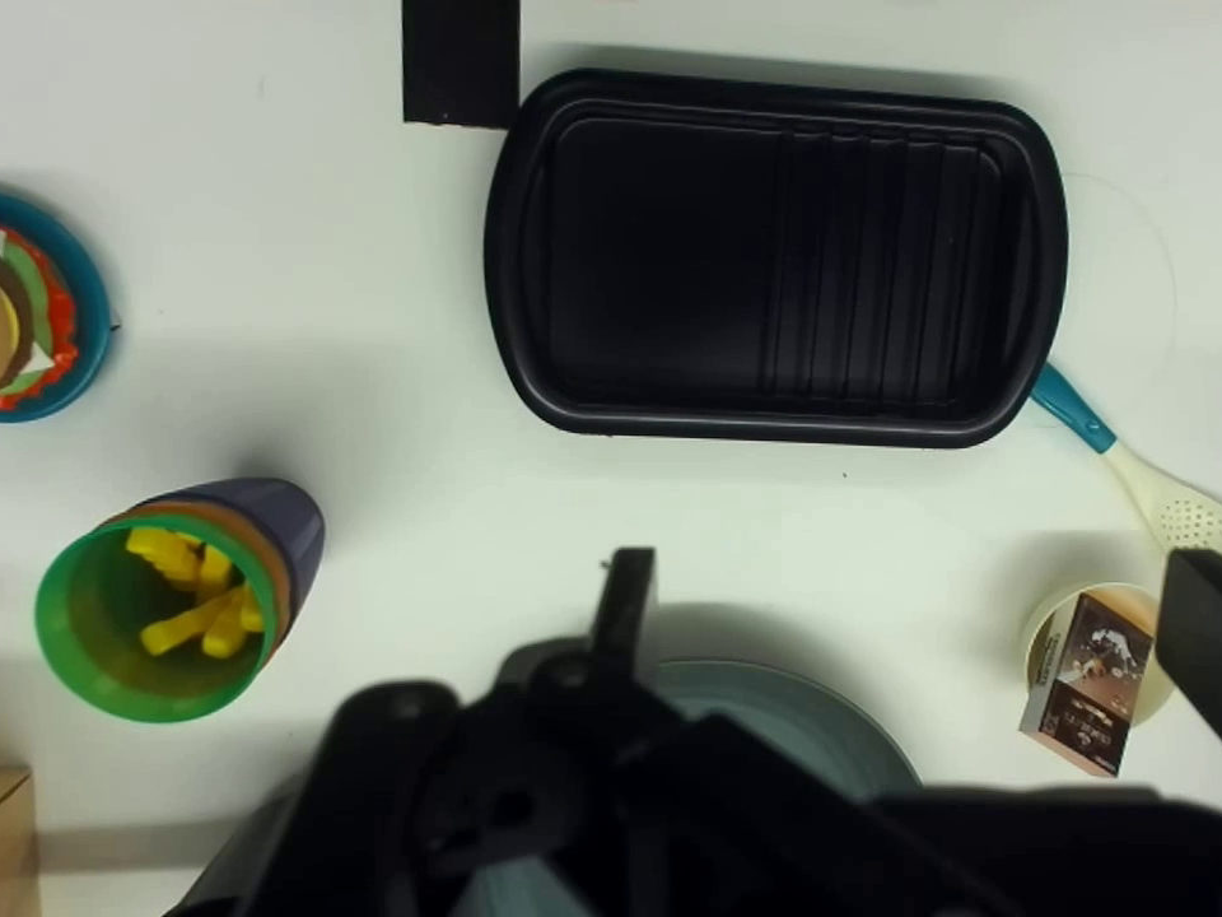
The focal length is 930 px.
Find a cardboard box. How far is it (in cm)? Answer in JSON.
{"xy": [1096, 645], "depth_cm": 46.7}
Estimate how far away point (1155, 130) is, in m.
0.442
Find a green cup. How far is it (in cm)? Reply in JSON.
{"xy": [106, 596], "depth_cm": 36.3}
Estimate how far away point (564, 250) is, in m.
0.423
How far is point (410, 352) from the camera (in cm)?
43.6
